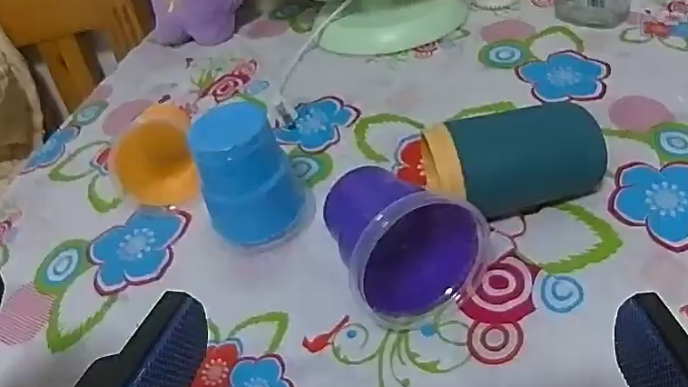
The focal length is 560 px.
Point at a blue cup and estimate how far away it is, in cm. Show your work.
Pixel: (247, 180)
Edges: (214, 106), (274, 242)
Span in pixels = √((274 - 214)² + (242 - 106)²) = 149 px
Real span ≈ 9.6 cm
Distance from the camera = focal length · real span / span in pixels = 560 · 9.6 / 149 = 36.1 cm
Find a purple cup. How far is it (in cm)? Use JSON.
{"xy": [406, 248], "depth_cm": 32.9}
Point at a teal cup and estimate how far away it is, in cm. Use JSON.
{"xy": [519, 162], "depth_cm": 32.5}
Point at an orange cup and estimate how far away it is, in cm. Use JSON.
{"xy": [153, 157], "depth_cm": 42.5}
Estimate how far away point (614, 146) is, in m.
0.39
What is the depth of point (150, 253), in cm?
36.5
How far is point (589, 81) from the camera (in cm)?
46.7
